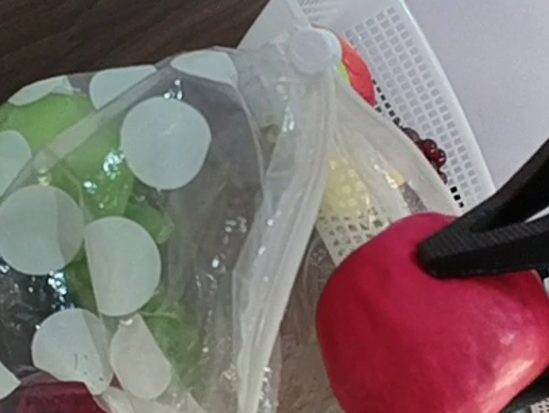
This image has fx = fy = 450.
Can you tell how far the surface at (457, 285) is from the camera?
Around 4.3 in.

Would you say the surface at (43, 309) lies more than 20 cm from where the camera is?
No.

